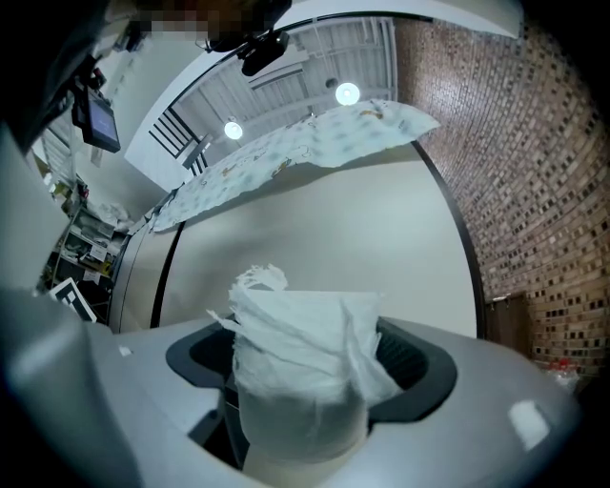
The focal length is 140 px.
Is the spot at pixel (204, 228) less than 29 cm from the camera? Write 1 for yes and 0 for no.
Answer:
0
For the log: distance between the spot at pixel (312, 264) and the spot at pixel (195, 211)? Answer in a sentence.
Answer:
A straight line from the spot at pixel (312, 264) to the spot at pixel (195, 211) would be 53.3 cm long.
Estimate the distance between the camera and the spot at pixel (271, 154). Answer in a sentence.
Answer:
From the viewpoint of this photo, the spot at pixel (271, 154) is 43.1 cm away.
Is it the case that the spot at pixel (257, 360) lies farther from the camera than the spot at pixel (361, 264)? Write 1 for yes and 0 for no.
Answer:
0
Depth reading at the spot at pixel (312, 264)? Answer in a sentence.
Answer:
Seen from the camera, the spot at pixel (312, 264) lies at a depth of 23.2 cm.
